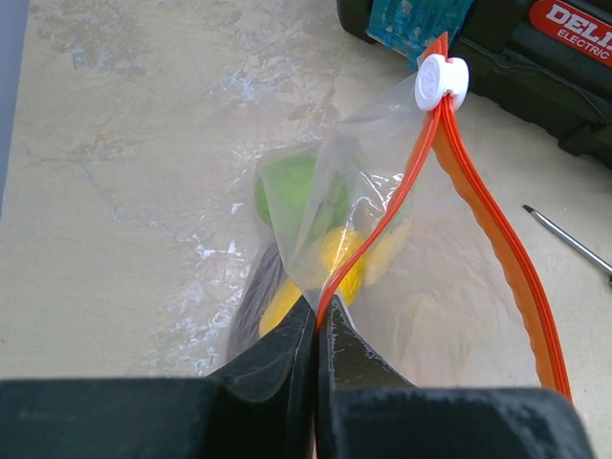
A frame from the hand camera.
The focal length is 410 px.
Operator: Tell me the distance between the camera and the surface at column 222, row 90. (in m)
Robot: 0.401
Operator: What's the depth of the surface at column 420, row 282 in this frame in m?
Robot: 0.351
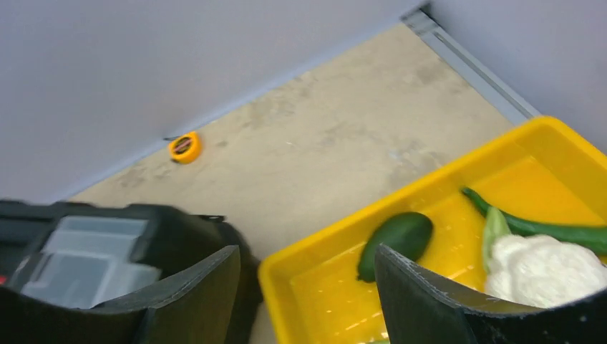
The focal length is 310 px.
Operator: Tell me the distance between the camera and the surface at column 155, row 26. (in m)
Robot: 0.469
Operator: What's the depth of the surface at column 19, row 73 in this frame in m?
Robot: 0.460
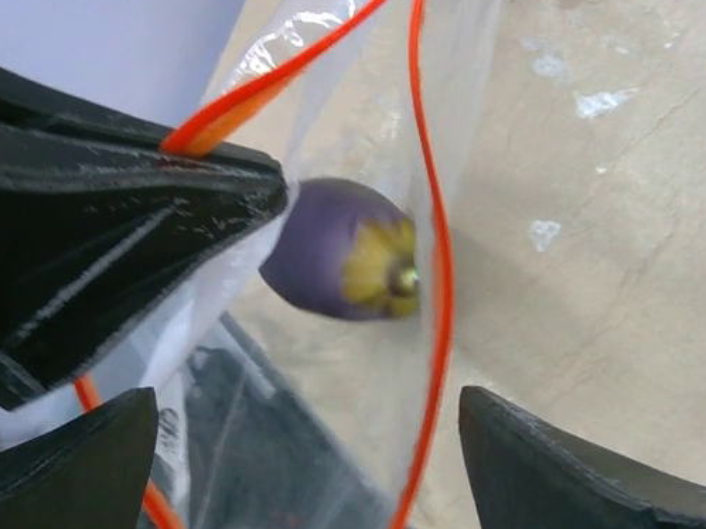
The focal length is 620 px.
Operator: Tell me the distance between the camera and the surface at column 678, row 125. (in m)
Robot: 0.291
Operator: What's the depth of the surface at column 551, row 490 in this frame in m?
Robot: 0.093
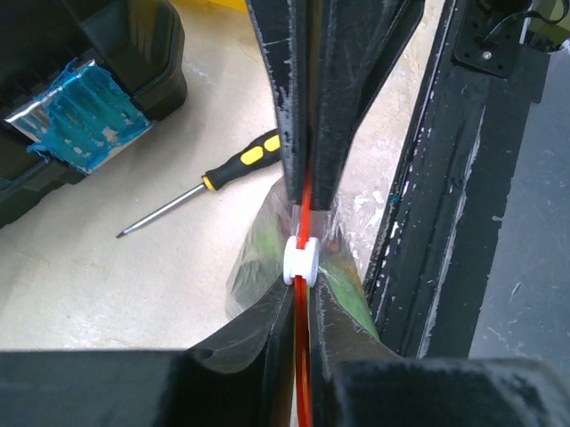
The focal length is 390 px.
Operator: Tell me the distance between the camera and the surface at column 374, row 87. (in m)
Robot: 0.119
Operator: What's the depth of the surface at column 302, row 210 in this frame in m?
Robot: 0.120
